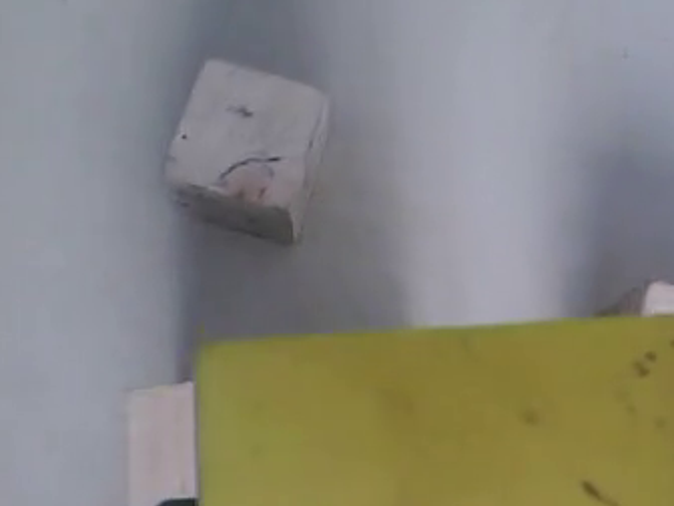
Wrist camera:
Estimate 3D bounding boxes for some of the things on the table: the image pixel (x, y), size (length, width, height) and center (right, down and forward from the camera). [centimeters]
1. white wooden block: [247, 147], [4.3, 4.2, 3.9], [-2.5, -2.8, 32.1] cm

